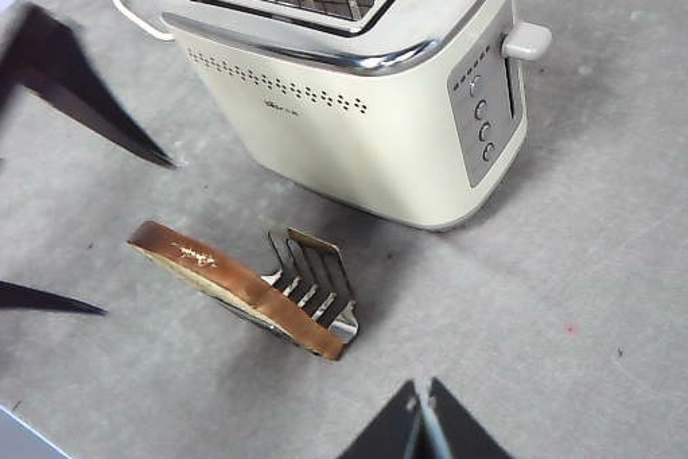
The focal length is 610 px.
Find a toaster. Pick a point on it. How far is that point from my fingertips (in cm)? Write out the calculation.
Where the fingertips would meet: at (427, 423), depth ≈ 12.3 cm
Toaster: at (362, 74), depth ≈ 35.6 cm
Ahead = object depth − fingertip depth = 35.6 − 12.3 = 23.3 cm
Right of the fingertips ≈ -3.6 cm
Down from the fingertips ≈ -14.9 cm
Total distance = √(ahead² + right² + down²) = √(23.3² + (-3.6)² + (-14.9)²) = 27.9 cm
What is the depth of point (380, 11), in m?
0.37
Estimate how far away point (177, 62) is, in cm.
70.0
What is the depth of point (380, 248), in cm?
50.3
